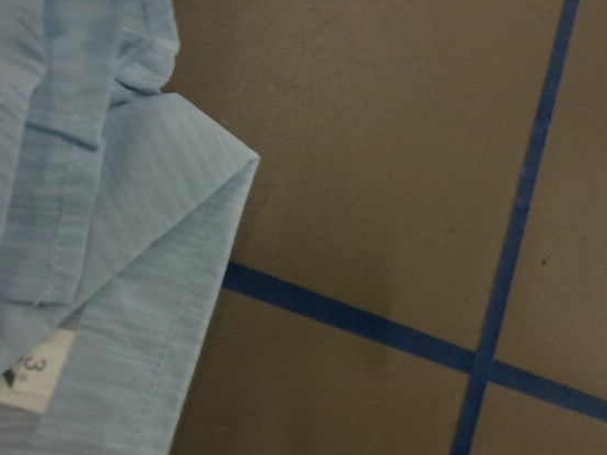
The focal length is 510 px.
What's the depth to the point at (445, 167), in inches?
8.9
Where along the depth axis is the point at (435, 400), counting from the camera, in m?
0.214
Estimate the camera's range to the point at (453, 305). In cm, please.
22.2
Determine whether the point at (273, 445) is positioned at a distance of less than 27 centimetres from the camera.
Yes.
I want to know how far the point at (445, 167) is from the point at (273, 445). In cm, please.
13.6
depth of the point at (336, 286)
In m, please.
0.202
